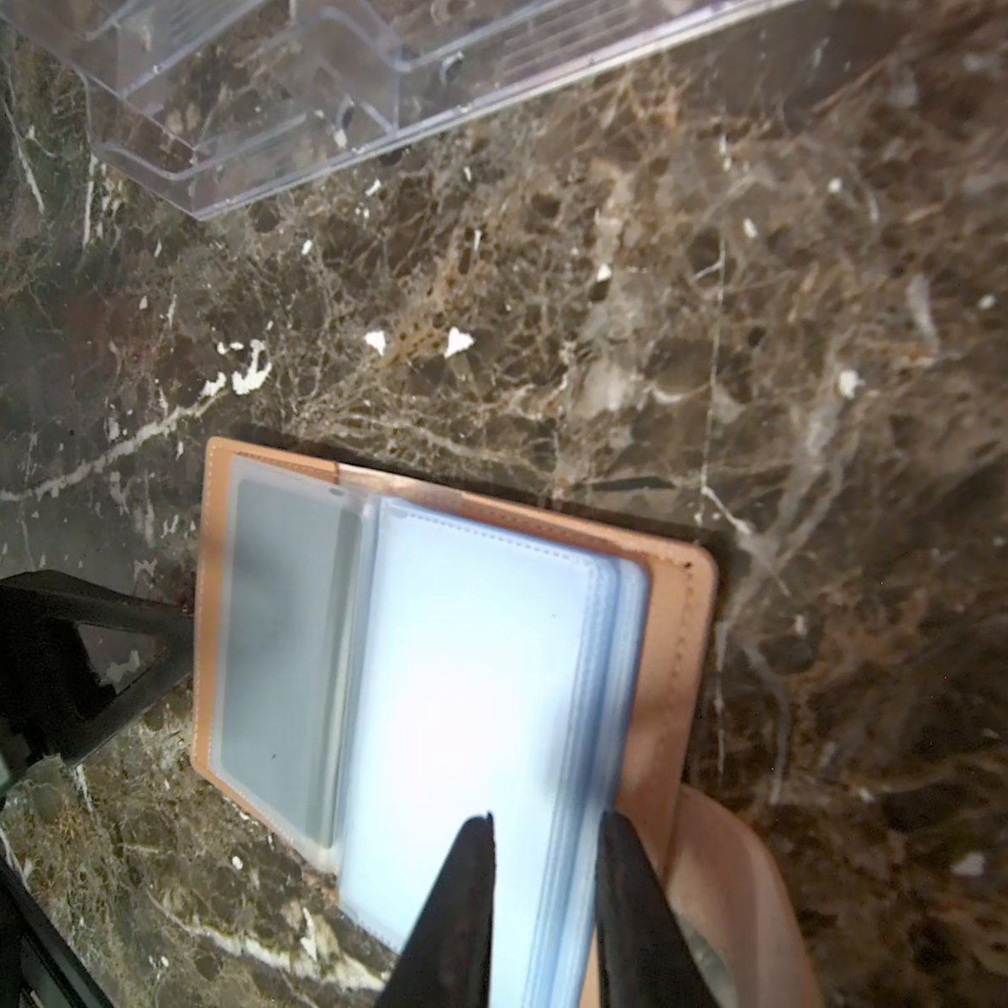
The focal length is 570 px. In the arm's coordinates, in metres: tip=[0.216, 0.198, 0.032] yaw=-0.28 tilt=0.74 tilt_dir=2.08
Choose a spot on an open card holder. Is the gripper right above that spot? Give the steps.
Open card holder: at (680, 628)
Where the gripper would land: (582, 808)
Gap right in the image ≈ 0.018 m
Gap up in the image ≈ 0.033 m
Image right, in the arm's axes = (cos(yaw), sin(yaw)) = (cos(-0.28), sin(-0.28)) = (0.961, -0.276)
Image up, in the arm's axes = (-sin(yaw), cos(yaw)) = (0.276, 0.961)
Move = gap right × image right + gap up × image up = 0.018 × (0.961, -0.276) + 0.033 × (0.276, 0.961) = (0.026, 0.027) m
Goal = tip + move = (0.216, 0.198) + (0.026, 0.027) = (0.242, 0.225) m
Distance to move = √(0.026² + 0.027²) = 0.037 m
Lined up (within 0.02 m)? 0.037 ≥ 0.02, so no
